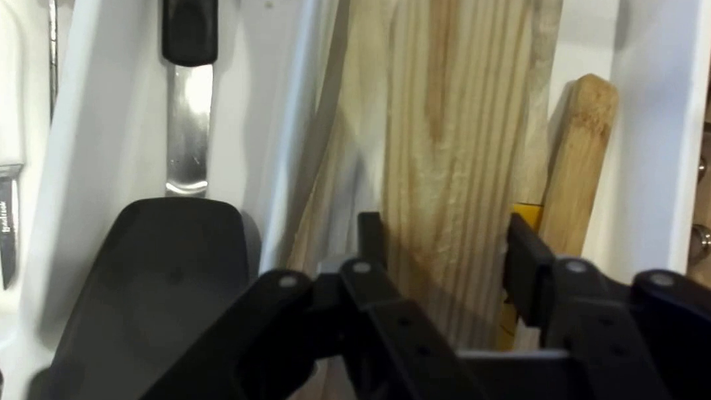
Which is farther from the spot the photo was taken from, the spot at [433, 309] or the spot at [283, 172]? Answer in a sentence.
The farther one is the spot at [283, 172].
Find the real distance, not the image one, between the spot at [7, 361] and the black spatula at [147, 298]. Tell me briefly.
0.059 m or so.
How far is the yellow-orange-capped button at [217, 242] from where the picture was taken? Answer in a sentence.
I can't spot any yellow-orange-capped button.
